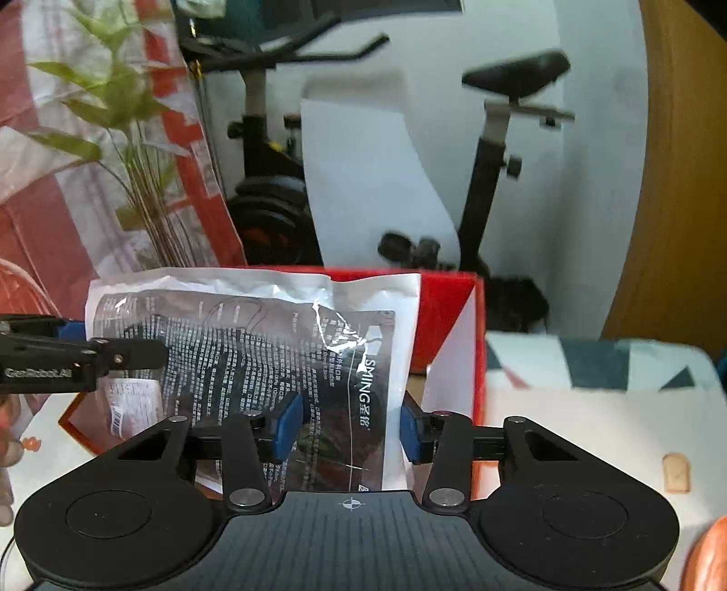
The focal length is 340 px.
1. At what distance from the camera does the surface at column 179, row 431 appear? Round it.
about 8 centimeters
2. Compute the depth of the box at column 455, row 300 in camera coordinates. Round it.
about 27 centimeters
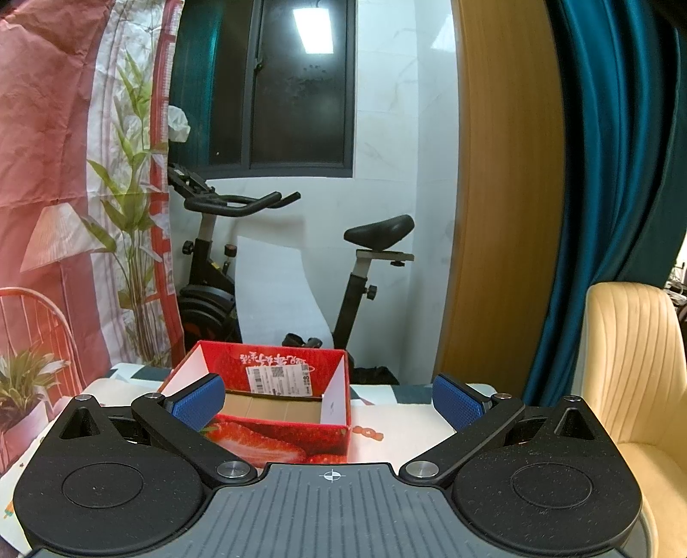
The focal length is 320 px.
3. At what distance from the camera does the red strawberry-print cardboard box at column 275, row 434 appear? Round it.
about 42 centimeters
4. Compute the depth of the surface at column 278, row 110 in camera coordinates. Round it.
about 134 centimeters
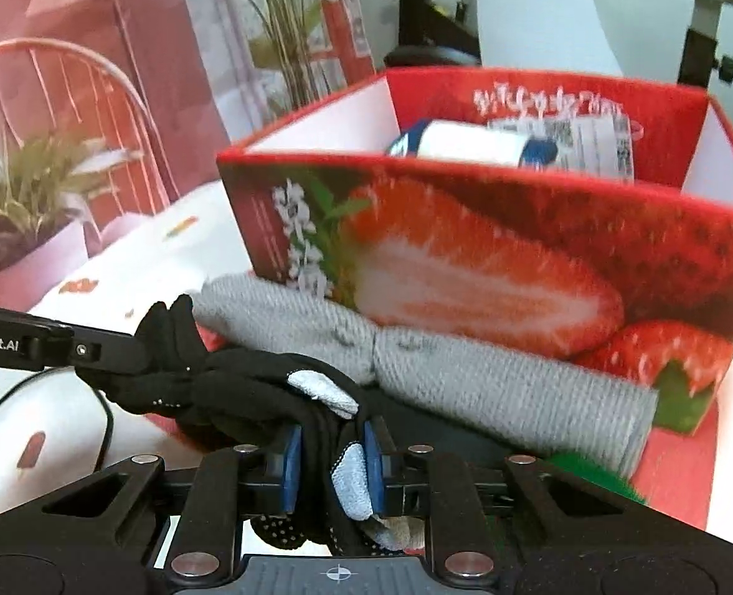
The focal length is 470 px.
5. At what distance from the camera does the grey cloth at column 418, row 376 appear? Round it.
about 23 centimeters
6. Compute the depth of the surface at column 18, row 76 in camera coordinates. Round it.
about 37 centimeters
